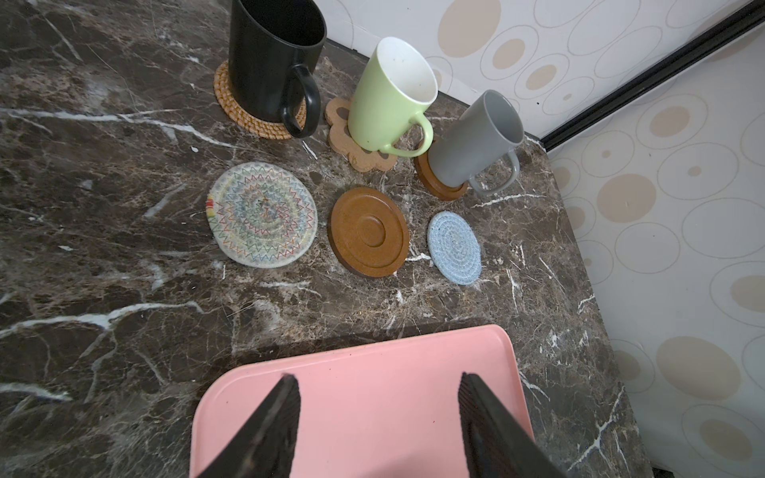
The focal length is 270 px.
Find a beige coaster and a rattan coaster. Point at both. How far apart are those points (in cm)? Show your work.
Beige coaster: at (261, 214), depth ~ 27.0 cm
Rattan coaster: at (226, 92), depth ~ 29.3 cm
Gap across the image ~ 13.6 cm
Depth gap = 29.3 - 27.0 = 2.3 cm
Total distance = sqrt(gap across the image**2 + depth gap**2) = sqrt(13.6**2 + 2.3**2) = 13.8 cm
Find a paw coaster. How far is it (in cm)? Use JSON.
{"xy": [363, 160], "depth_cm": 36.1}
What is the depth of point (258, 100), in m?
0.281
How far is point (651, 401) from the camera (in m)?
0.558
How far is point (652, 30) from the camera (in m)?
0.498
